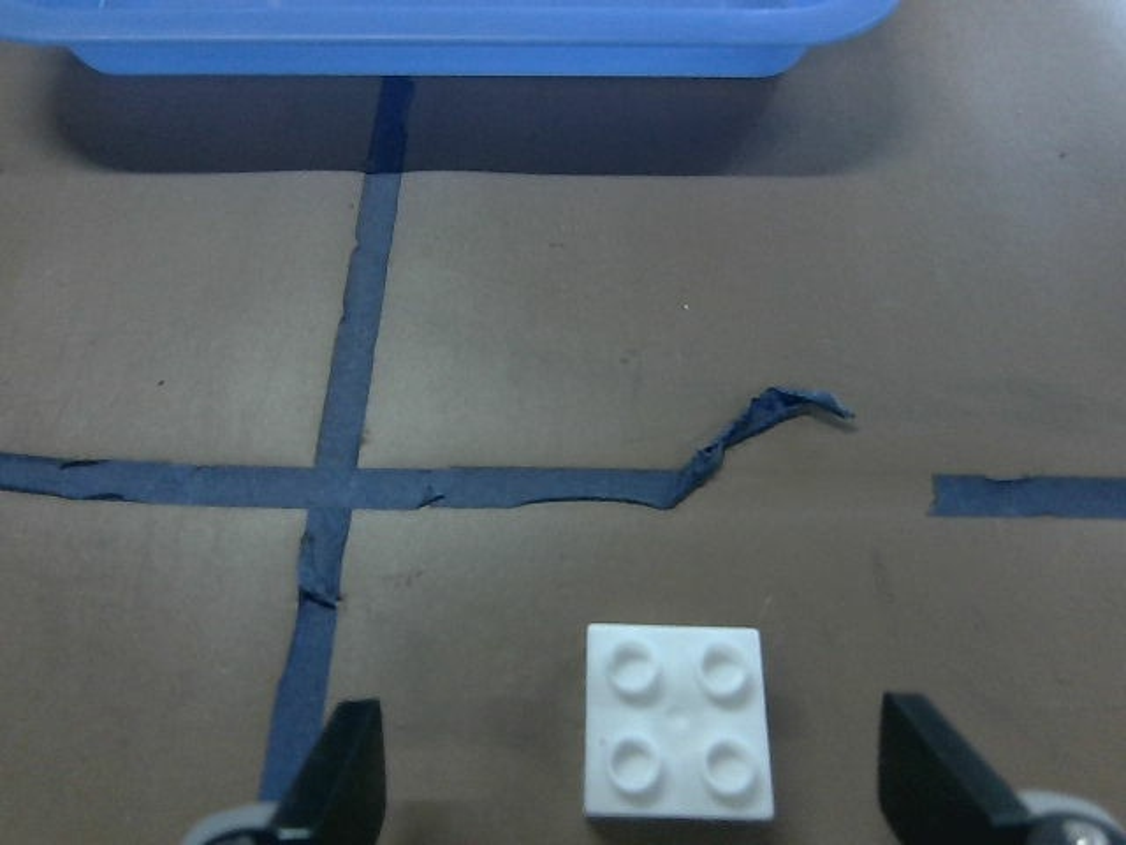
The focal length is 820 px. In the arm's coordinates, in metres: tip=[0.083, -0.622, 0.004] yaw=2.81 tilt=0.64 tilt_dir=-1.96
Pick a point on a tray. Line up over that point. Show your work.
Tray: at (442, 43)
Spot straight below the gripper: (627, 719)
Error right in the picture ≈ -0.041 m
Error up in the picture ≈ 0.157 m
Picture right, in the arm's axes = (cos(yaw), sin(yaw)) = (cos(2.81), sin(2.81)) = (-0.946, 0.326)
Picture up, in the arm's axes = (-sin(yaw), cos(yaw)) = (-0.326, -0.946)
Move = error right × picture right + error up × picture up = -0.041 × (-0.946, 0.326) + 0.157 × (-0.326, -0.946) = (-0.012, -0.162) m
Goal = tip + move = (0.083, -0.622) + (-0.012, -0.162) = (0.071, -0.784) m
Distance to move = √((-0.012)² + (-0.162)²) = 0.162 m
Already lined up (within 0.02 m)? 0.162 ≥ 0.02, so no
